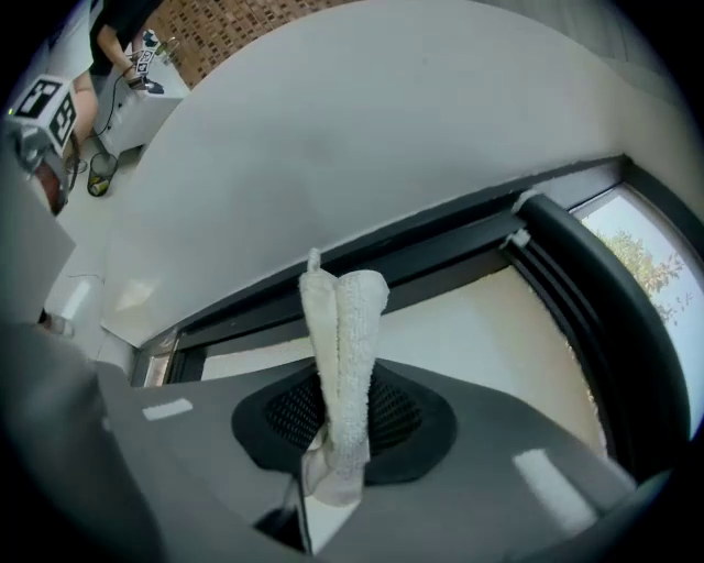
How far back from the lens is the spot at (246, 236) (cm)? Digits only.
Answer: 23
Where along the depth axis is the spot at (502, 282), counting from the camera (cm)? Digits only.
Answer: 19
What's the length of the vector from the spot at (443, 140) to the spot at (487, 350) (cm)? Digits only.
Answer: 26
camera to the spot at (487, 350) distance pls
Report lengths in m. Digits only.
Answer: 0.16
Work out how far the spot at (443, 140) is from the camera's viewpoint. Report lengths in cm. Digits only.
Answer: 16
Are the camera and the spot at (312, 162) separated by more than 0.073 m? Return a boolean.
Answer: True
